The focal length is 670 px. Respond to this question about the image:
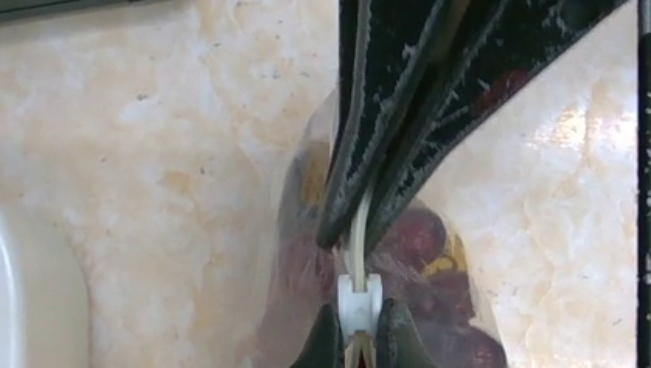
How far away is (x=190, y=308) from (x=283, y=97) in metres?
0.139

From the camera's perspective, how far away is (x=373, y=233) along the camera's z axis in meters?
0.145

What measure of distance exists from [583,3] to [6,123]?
1.318 feet

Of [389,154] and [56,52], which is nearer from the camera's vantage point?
[389,154]

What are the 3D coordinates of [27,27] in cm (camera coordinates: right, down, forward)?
(-18.6, -9.7, 43.7)

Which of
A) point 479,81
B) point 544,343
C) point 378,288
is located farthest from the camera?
point 544,343

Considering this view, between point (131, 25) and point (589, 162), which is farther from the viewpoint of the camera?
point (131, 25)

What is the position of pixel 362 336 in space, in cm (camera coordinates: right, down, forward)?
(0.7, 2.9, 12.5)

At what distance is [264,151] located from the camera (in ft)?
1.351

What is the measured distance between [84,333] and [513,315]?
0.246 meters

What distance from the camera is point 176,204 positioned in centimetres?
41.0

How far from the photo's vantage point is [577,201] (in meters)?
0.393

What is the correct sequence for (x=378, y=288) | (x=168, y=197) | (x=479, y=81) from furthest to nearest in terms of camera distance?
1. (x=168, y=197)
2. (x=378, y=288)
3. (x=479, y=81)

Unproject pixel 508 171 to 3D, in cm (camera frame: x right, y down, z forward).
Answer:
(11.0, -0.7, 39.9)

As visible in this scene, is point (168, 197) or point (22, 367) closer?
point (22, 367)

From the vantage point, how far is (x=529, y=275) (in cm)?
38.7

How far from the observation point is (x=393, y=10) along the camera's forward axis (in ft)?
0.364

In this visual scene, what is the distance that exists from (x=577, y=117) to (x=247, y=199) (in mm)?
205

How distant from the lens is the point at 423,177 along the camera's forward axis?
0.439 ft

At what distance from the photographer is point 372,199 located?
0.141 m

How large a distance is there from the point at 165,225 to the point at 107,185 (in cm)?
4.4

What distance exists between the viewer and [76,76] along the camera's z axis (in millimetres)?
429

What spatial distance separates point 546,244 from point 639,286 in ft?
0.202
